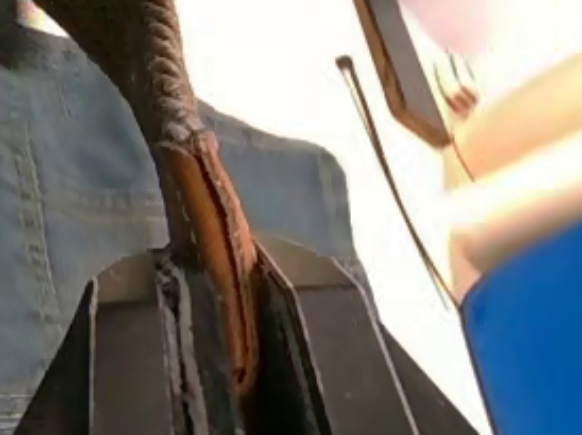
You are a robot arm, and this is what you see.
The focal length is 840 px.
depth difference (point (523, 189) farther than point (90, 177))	0.310 m.
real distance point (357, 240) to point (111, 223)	0.219 m.
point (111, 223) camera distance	0.296 m.
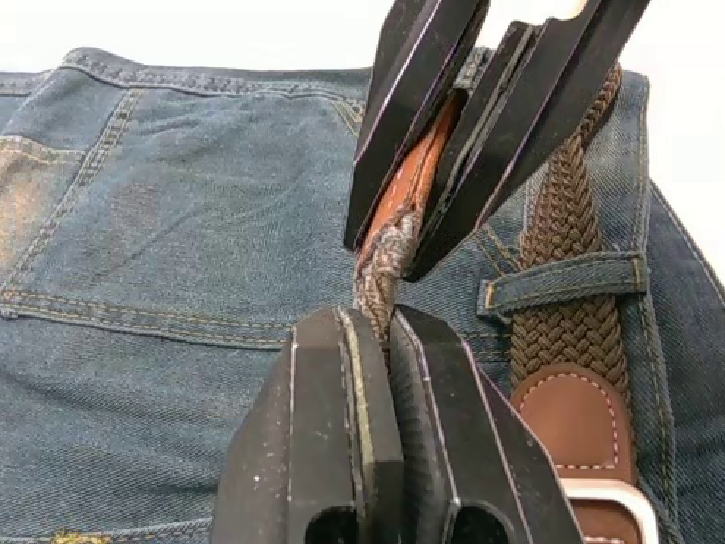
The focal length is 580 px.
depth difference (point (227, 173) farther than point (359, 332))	0.203 m.
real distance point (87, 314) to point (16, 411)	0.045 m.
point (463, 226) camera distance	0.107 m.
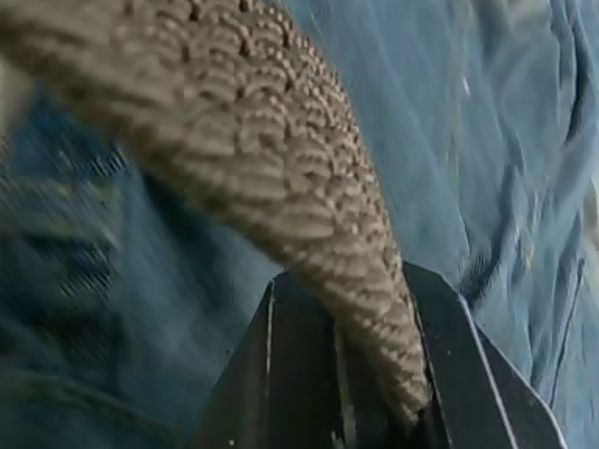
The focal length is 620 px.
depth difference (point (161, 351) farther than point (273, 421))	0.049 m.
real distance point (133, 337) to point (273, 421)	0.051 m.
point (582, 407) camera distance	0.332 m.
